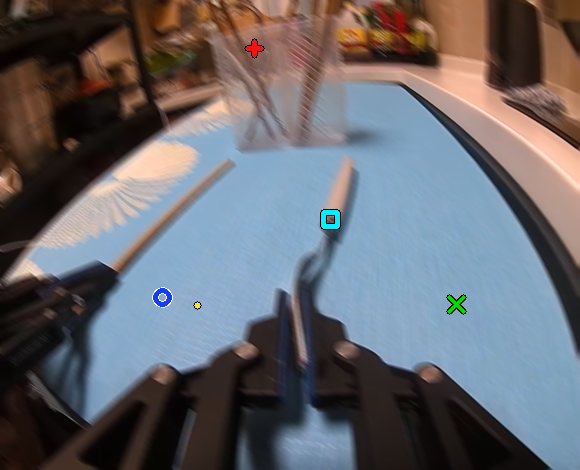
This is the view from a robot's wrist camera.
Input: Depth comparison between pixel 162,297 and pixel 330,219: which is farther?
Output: pixel 330,219
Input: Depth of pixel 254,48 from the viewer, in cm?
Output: 24.5
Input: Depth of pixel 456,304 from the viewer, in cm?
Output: 11.6
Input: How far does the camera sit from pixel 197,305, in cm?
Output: 14.1
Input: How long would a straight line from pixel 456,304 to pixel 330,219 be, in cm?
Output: 9.5
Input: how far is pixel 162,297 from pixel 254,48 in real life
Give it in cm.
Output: 26.8
